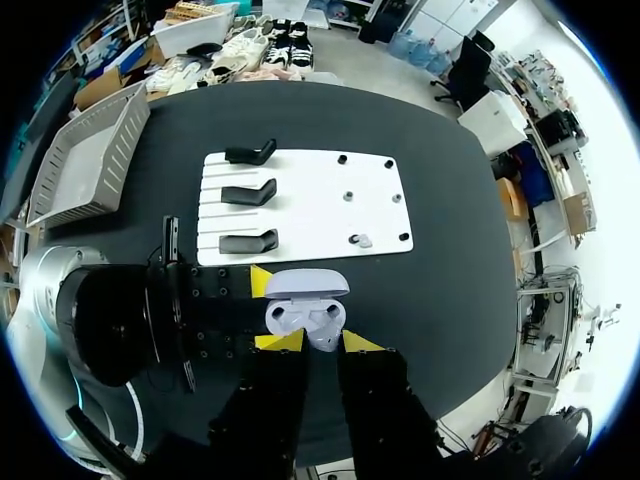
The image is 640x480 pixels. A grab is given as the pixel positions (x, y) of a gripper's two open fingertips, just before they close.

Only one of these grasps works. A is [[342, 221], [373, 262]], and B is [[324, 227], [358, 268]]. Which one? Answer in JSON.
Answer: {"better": "A", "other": "slips"}

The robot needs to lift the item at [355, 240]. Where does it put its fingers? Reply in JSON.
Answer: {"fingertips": [[339, 248], [374, 240]]}

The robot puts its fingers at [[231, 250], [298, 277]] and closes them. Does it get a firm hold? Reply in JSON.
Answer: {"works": false, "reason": "finger_hits_object"}

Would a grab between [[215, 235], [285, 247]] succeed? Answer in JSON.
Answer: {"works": true}

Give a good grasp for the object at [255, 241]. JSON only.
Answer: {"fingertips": [[215, 241], [283, 246]]}

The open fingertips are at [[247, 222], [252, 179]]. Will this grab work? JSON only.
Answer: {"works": true}

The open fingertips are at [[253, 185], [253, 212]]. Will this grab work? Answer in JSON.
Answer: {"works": true}

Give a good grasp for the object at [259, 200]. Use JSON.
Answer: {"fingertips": [[249, 214], [250, 184]]}

